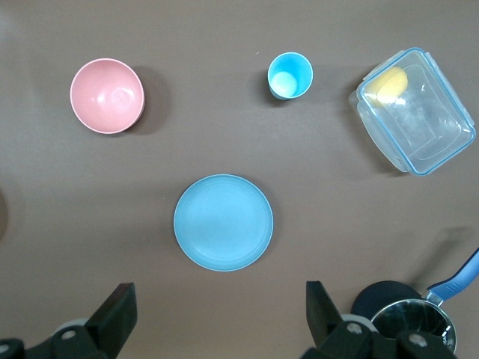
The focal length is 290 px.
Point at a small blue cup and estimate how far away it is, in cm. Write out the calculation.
Pixel: (290, 72)
Endpoints: (290, 52), (290, 98)
Size in pixels = 98 − 52 = 46 px
Actual size ≈ 8.4 cm
Distance from the camera = focal length × actual size ÷ size in pixels = 290 × 8.4 ÷ 46 = 53.0 cm
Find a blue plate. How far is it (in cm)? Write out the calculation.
Pixel: (223, 213)
Endpoints: (174, 222), (272, 222)
Size in pixels = 272 − 174 = 98 px
Actual size ≈ 20.2 cm
Distance from the camera = focal length × actual size ÷ size in pixels = 290 × 20.2 ÷ 98 = 59.8 cm
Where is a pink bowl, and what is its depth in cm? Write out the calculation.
Pixel: (107, 95)
Endpoints: (107, 58), (107, 133)
Size in pixels = 133 − 58 = 75 px
Actual size ≈ 13.7 cm
Distance from the camera = focal length × actual size ÷ size in pixels = 290 × 13.7 ÷ 75 = 53.0 cm
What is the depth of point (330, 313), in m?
0.116
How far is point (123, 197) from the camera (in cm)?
60.3
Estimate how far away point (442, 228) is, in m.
0.597
